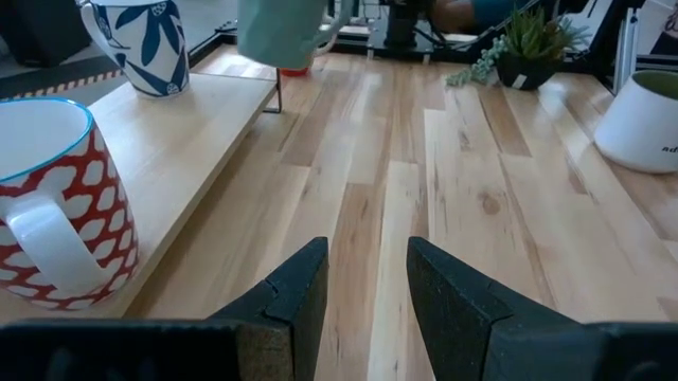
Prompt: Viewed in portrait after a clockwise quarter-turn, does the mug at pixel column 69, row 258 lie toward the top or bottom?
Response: top

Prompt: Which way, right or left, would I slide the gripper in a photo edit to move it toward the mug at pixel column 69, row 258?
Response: left

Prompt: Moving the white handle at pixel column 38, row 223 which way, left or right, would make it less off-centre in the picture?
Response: right

